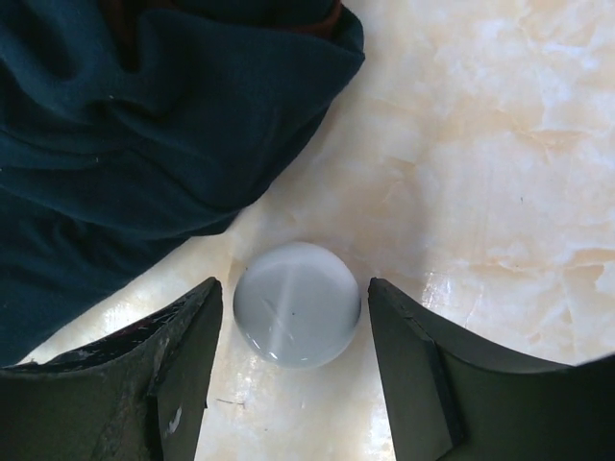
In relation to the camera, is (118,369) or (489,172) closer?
(118,369)

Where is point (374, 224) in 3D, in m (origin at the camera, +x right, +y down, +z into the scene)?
(0.027, -0.004, 0.151)

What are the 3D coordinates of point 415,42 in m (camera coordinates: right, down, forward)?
(0.042, -0.074, 0.144)

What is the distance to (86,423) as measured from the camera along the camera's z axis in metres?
0.055

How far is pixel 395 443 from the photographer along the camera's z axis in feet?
0.360

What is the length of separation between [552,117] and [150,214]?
0.148 meters

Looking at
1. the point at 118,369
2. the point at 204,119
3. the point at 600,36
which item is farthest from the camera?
the point at 600,36

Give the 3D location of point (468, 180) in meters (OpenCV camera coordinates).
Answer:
(0.063, -0.021, 0.146)

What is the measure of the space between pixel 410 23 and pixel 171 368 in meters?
0.145

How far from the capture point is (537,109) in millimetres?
141

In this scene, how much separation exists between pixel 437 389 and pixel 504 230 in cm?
9.2

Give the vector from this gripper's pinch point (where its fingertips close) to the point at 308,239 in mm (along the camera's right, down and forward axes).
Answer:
(4, -18, 6)

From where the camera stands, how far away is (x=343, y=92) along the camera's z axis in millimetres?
149

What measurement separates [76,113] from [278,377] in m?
0.123

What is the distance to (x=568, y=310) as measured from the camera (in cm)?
14.5

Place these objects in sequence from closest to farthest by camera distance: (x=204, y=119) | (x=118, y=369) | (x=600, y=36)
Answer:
(x=118, y=369)
(x=204, y=119)
(x=600, y=36)

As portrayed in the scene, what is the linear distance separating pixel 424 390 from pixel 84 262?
0.125 metres

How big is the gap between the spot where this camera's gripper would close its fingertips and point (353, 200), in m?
0.040

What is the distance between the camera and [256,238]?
15.7cm

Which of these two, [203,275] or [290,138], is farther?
[203,275]

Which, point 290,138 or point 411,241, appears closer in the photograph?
point 290,138

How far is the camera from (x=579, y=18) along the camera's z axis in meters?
0.137

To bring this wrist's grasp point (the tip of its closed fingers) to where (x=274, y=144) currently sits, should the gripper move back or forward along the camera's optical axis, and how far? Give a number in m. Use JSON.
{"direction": "back", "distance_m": 0.040}

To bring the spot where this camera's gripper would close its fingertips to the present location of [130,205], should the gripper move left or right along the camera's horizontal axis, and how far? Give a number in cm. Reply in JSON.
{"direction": "left", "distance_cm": 5.0}

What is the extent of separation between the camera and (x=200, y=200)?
0.115 m

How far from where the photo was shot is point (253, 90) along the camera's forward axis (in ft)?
0.319

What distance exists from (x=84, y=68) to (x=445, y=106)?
0.396ft
